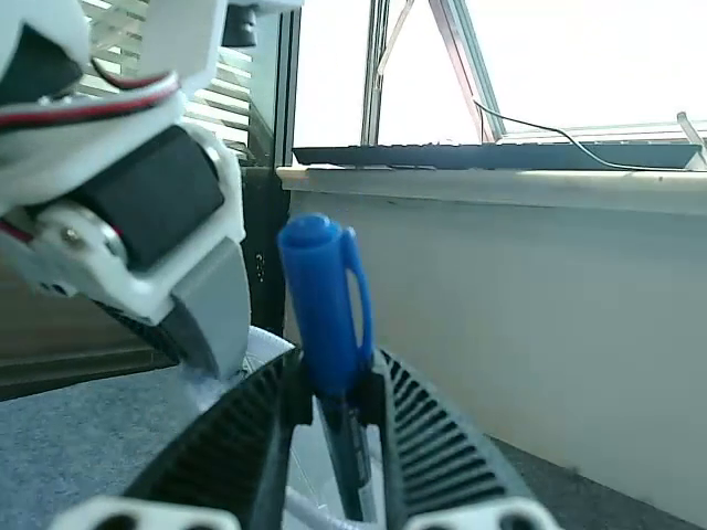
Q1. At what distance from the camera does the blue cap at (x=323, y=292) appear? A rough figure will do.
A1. 0.11 m

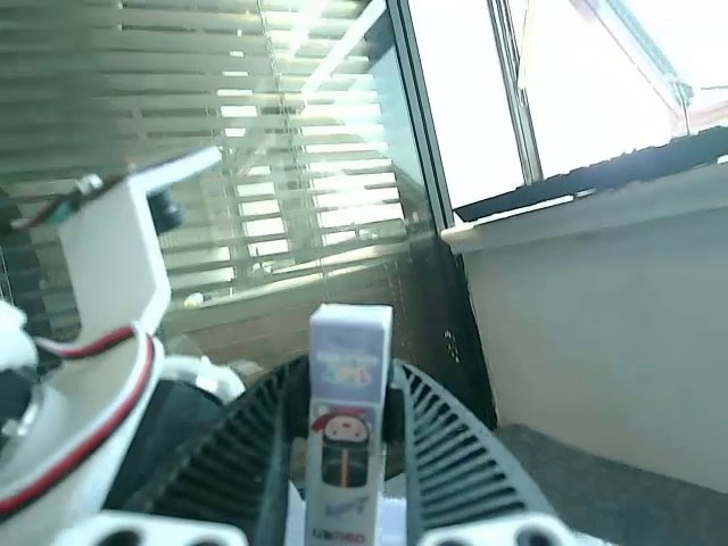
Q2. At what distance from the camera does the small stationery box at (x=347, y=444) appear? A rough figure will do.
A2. 0.11 m

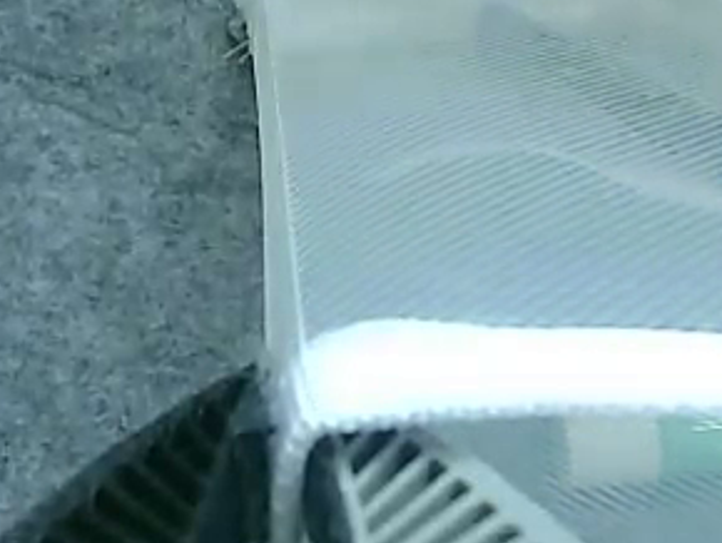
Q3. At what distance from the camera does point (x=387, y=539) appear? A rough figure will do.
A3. 0.10 m

